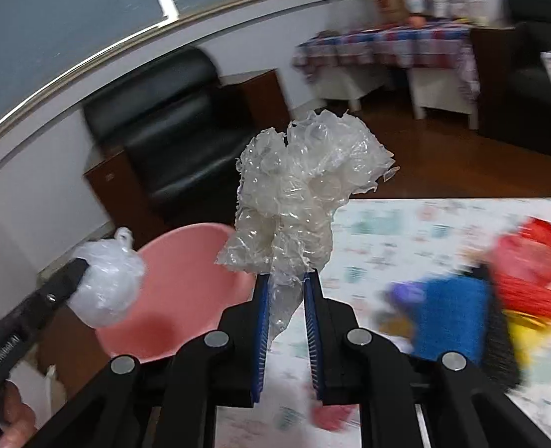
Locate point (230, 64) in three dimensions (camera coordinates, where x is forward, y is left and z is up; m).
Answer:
(1.765, 0.298, 1.018)

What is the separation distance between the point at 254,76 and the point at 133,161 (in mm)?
727

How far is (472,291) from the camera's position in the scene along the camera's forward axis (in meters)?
0.16

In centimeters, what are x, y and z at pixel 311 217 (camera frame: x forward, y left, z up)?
(11.5, -1.4, 0.2)

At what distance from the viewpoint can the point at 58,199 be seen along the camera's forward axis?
1520 millimetres

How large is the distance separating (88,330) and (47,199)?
0.90m

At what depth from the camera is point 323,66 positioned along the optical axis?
190.1 centimetres

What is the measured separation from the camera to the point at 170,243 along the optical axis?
1.446ft

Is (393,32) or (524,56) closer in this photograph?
(524,56)

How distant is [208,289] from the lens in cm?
49.3

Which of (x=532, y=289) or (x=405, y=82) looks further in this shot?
(x=405, y=82)

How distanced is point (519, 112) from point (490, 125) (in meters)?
0.20

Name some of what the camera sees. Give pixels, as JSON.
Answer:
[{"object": "crumpled clear plastic wrap", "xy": [300, 185]}]

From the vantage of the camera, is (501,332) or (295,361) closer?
(501,332)

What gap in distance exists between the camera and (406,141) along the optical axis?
1.43m

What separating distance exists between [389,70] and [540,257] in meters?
2.19

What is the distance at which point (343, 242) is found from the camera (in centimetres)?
35.5

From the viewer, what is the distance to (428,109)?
5.110ft
